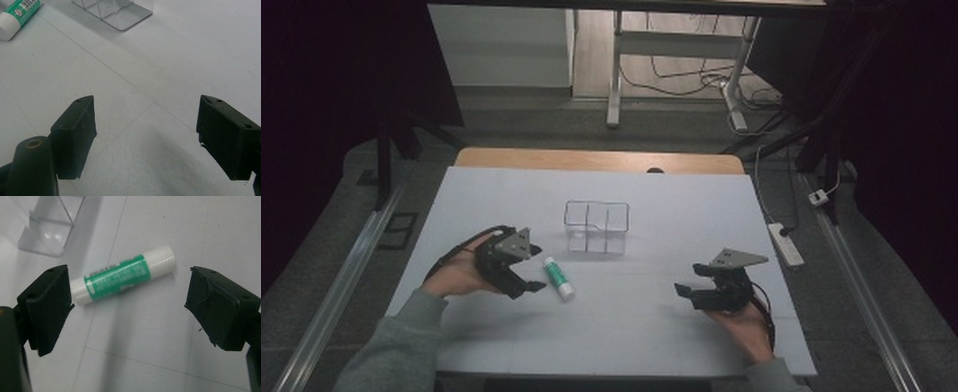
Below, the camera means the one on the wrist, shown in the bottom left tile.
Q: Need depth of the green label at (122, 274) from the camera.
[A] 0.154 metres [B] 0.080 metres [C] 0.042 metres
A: A
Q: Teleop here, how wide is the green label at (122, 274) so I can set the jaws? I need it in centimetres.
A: 2.3 centimetres
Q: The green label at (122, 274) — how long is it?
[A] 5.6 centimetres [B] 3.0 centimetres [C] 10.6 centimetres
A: A
